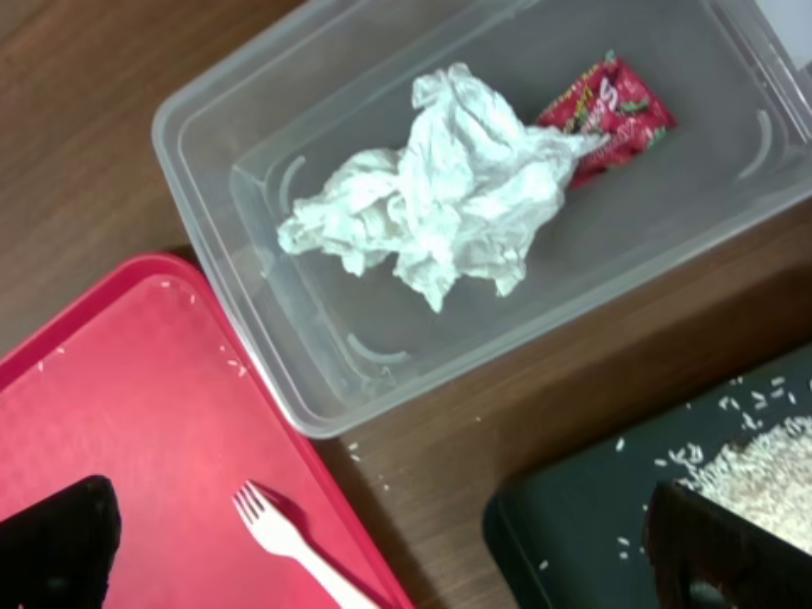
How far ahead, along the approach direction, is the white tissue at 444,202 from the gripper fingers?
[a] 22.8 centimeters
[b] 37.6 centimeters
[a]
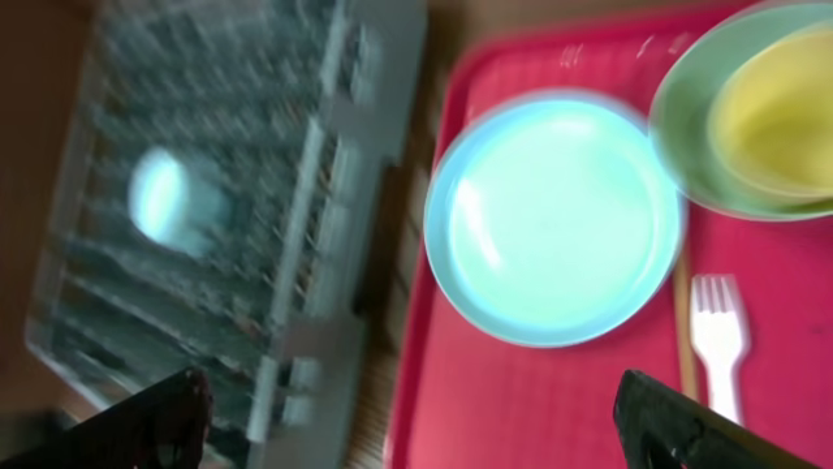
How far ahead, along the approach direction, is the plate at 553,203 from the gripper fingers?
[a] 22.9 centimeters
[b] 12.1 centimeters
[a]
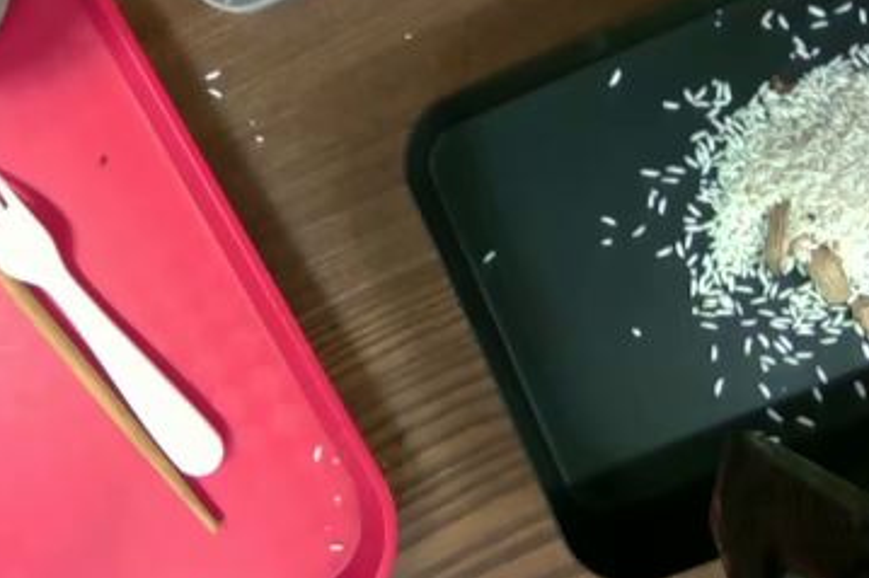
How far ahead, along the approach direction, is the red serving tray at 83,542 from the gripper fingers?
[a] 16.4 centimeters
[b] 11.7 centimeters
[a]
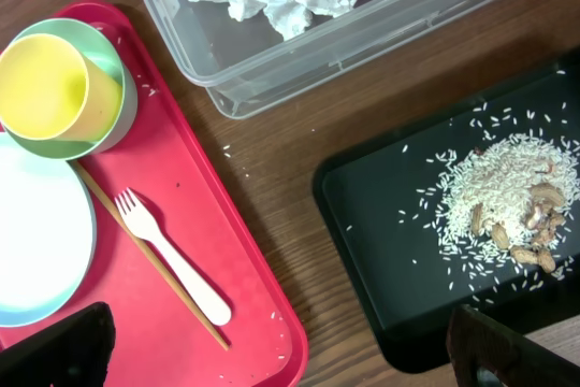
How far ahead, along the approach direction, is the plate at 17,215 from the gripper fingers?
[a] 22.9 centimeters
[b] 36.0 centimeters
[a]
